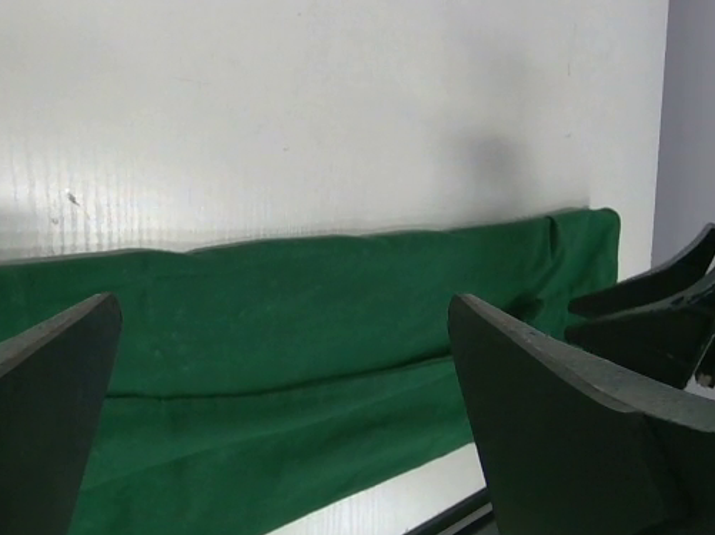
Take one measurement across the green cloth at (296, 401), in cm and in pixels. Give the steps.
Real span: about 18.2 cm
Opposite edges: (282, 240), (306, 513)
Span in pixels = sqrt((306 - 282)^2 + (513 - 240)^2) = 274 px
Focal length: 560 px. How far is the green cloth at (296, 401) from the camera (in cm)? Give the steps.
Distance = focal length * real span / span in pixels = 560 * 18.2 / 274 = 37.2 cm
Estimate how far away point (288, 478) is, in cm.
35.4
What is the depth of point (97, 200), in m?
0.269
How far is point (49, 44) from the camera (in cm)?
24.8
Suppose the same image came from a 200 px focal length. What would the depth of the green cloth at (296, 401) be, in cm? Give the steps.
Distance = focal length * real span / span in pixels = 200 * 18.2 / 274 = 13.3 cm
